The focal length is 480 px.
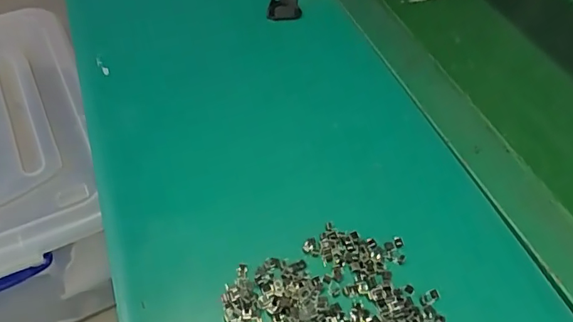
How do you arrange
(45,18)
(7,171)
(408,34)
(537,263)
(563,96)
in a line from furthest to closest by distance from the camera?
(45,18), (7,171), (408,34), (563,96), (537,263)

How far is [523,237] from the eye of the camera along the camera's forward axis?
1.245ft

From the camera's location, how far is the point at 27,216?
75.9 centimetres

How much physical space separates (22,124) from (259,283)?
2.392ft

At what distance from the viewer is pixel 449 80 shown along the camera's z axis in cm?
50.1

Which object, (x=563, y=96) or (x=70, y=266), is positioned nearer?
(x=563, y=96)

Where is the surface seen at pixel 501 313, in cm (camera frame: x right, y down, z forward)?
(15.2, 10.8, 34.1)

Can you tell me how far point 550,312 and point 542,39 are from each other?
388 millimetres

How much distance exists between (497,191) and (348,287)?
16.1 cm

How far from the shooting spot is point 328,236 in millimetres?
367

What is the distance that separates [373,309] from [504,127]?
0.809ft

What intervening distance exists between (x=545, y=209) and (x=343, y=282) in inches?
7.52

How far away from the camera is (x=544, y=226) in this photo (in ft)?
1.275

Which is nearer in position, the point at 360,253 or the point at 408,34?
the point at 360,253

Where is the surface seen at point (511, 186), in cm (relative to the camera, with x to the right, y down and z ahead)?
(19.3, 2.2, 41.1)

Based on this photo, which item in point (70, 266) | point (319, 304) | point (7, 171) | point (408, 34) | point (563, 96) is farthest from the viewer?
point (70, 266)

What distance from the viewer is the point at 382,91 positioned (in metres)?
0.422

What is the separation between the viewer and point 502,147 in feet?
1.445

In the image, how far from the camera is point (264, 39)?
54.0 cm

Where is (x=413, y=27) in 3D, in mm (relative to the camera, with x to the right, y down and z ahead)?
(152, -160, 570)

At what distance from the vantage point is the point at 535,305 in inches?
13.65

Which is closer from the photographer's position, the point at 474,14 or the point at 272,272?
the point at 272,272

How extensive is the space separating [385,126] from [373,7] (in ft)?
0.769
